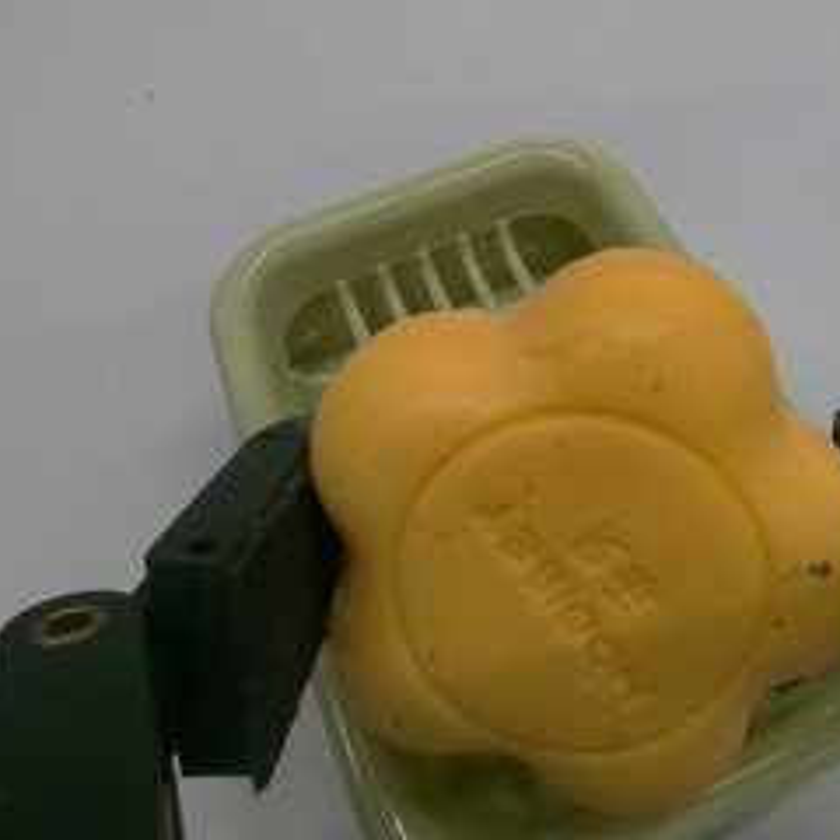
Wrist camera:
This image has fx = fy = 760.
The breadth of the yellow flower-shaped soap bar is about 5.3 cm.
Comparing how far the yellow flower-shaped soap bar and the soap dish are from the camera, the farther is the soap dish.
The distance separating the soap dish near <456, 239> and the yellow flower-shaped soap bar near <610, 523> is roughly 9.8 cm.
